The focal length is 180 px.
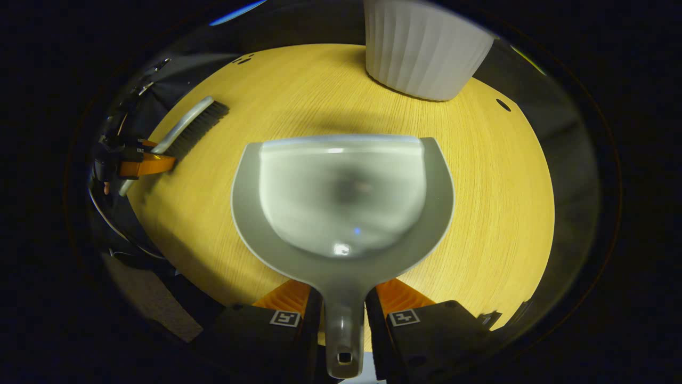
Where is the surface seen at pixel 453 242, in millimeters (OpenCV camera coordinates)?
(125, 60, 156)

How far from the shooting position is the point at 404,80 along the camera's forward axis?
18.1 cm

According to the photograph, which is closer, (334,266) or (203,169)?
(334,266)

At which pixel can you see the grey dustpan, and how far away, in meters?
(341, 197), 0.160 meters

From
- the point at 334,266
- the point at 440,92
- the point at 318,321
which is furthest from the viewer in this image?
the point at 440,92

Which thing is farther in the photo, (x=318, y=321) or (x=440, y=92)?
(x=440, y=92)

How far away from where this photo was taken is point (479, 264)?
0.14m

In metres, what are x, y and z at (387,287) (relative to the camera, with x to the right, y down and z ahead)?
(0.031, 0.071, 0.100)

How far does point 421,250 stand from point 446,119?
22.4 cm

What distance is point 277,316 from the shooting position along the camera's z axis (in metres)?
0.06

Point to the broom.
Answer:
(186, 125)

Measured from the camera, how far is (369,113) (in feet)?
0.67

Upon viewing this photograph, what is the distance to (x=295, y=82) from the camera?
0.760ft

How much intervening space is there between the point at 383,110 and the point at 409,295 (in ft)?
0.79

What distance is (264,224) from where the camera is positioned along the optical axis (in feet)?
0.49

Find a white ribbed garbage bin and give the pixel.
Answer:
(423, 50)

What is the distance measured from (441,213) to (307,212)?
12.1cm

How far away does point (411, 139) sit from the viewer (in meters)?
0.16

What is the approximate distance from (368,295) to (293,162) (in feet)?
0.49

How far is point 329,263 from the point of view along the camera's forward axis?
13.2 cm
